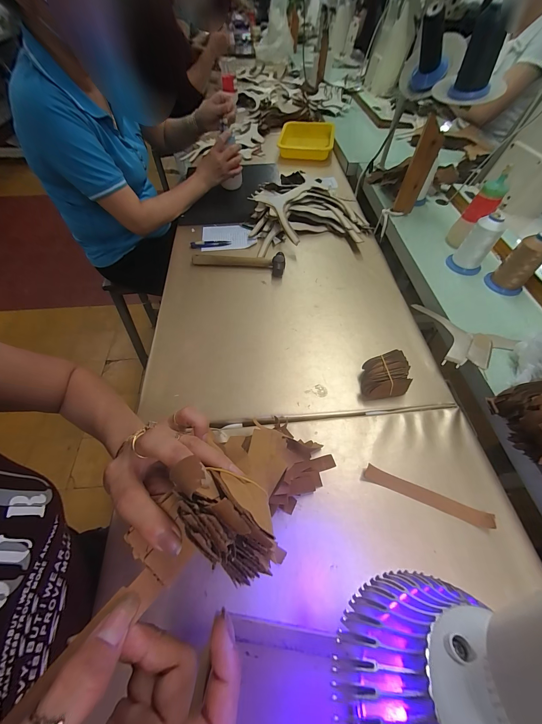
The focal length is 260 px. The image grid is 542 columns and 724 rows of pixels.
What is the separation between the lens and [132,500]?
16.0 cm

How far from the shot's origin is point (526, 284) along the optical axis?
528mm

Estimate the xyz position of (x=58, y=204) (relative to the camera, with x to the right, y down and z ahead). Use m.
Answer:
(-0.536, -0.397, 0.668)

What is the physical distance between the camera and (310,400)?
0.444 metres

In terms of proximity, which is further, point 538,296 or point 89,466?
point 89,466

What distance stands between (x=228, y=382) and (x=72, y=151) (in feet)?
1.822

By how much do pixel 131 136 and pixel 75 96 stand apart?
0.180m

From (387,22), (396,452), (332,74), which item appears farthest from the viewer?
(332,74)

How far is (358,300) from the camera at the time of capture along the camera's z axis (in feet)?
1.848

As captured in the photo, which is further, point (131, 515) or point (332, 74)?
point (332, 74)

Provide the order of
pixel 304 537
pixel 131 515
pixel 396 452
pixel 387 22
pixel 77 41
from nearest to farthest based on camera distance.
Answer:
1. pixel 131 515
2. pixel 304 537
3. pixel 396 452
4. pixel 77 41
5. pixel 387 22

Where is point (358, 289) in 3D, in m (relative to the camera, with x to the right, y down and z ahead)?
(0.191, -0.158, 0.577)

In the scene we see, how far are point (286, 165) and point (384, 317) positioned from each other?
66.6 centimetres

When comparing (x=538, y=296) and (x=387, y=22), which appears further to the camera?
(x=387, y=22)

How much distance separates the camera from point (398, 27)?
0.868 meters

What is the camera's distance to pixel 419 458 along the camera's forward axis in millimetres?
384

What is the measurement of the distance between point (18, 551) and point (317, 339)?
0.453 m

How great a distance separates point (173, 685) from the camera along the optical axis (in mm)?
137

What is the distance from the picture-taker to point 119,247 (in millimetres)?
741

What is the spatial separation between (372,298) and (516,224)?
448 millimetres

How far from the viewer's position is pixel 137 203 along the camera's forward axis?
0.627m

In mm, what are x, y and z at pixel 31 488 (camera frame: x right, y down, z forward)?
(-198, 104, 218)

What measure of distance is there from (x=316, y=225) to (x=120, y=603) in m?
0.755
